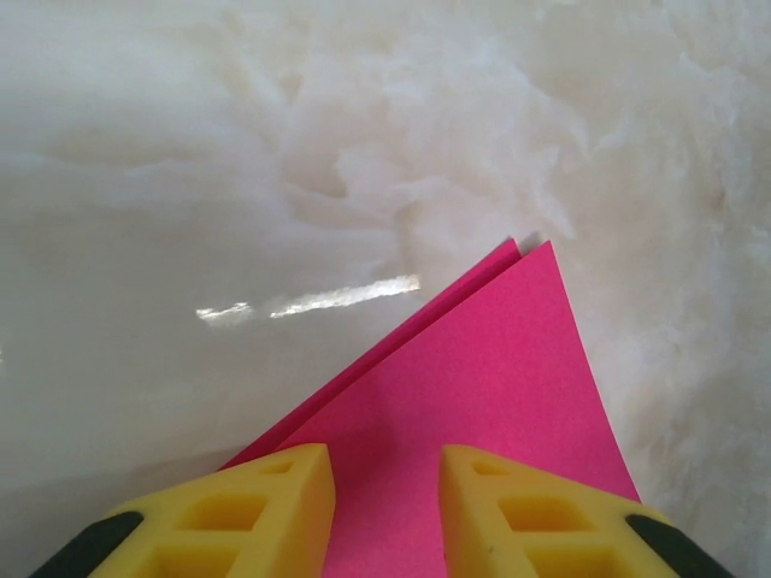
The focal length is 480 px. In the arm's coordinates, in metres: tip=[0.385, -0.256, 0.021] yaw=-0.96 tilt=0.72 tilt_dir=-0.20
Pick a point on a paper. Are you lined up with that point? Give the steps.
Paper: pixel (494, 378)
Spot straight below the gripper: (368, 458)
Error right in the image ≈ 0.034 m
Error up in the image ≈ 0.014 m
Image right, in the arm's axes = (cos(yaw), sin(yaw)) = (cos(-0.96), sin(-0.96)) = (0.574, -0.819)
Image up, in the arm's axes = (-sin(yaw), cos(yaw)) = (0.819, 0.574)
Move = error right * image right + error up * image up = 0.034 * (0.574, -0.819) + 0.014 * (0.819, 0.574) = (0.031, -0.020) m
New position = tip + move = (0.385, -0.256) + (0.031, -0.020) = (0.416, -0.276) m
Length of the move = sqrt(0.031^2 + (-0.020)^2) = 0.037 m
Lined up (within 0.02 m)? 0.037 >= 0.02, so no
